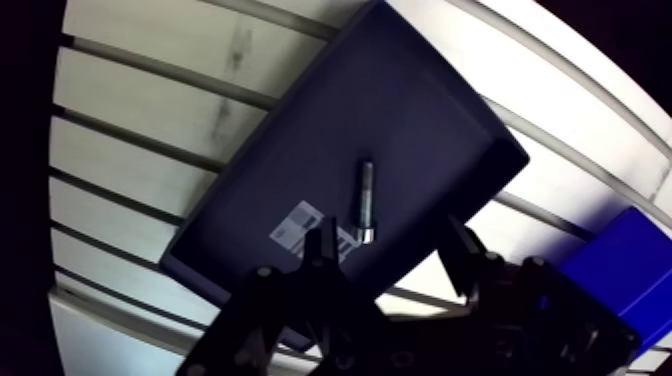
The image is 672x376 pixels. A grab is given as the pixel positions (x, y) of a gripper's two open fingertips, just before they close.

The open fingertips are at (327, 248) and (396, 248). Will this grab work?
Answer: No

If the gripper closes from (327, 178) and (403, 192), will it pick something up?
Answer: Yes

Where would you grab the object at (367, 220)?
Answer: [[328, 203], [402, 204]]

